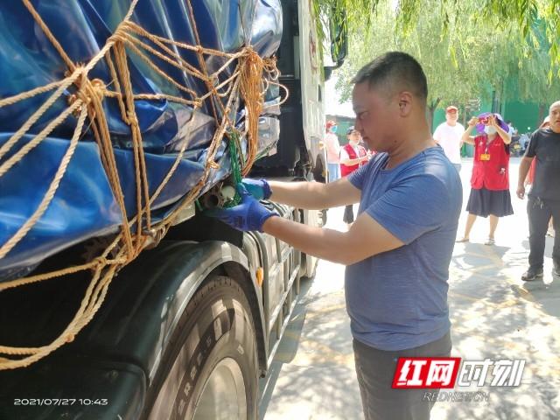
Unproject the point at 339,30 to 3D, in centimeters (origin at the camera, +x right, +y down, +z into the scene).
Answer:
(52, -157, 392)

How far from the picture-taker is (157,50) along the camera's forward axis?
3.55 feet

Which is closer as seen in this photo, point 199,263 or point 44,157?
point 44,157

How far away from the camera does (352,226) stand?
4.92 ft

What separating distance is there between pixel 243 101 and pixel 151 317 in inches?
33.7

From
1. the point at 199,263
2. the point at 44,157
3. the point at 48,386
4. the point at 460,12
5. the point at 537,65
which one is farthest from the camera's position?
the point at 537,65

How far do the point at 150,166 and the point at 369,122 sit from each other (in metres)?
0.87

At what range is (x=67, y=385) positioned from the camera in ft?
3.41

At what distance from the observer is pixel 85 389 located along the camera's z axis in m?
1.02

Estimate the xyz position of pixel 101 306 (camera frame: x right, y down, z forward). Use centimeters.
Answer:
(-49, 27, 124)

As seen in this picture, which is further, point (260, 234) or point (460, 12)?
point (460, 12)

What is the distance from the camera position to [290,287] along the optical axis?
3.18m

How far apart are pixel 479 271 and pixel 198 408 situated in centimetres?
430

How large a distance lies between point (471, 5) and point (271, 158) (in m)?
2.39

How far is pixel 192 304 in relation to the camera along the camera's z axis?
53.7 inches

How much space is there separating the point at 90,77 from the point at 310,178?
3361mm

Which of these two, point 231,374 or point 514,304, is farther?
point 514,304

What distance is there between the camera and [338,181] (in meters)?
2.11

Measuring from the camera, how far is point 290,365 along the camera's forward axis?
312 cm

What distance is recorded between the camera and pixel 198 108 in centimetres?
128

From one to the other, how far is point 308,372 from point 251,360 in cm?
131

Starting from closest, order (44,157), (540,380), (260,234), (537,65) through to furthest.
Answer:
1. (44,157)
2. (260,234)
3. (540,380)
4. (537,65)

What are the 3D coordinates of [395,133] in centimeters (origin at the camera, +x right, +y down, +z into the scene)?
(40, -27, 157)
